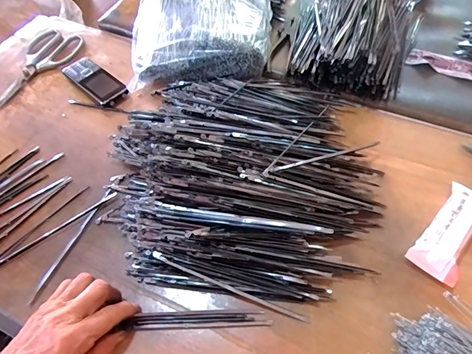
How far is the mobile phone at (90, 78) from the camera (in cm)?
55.0
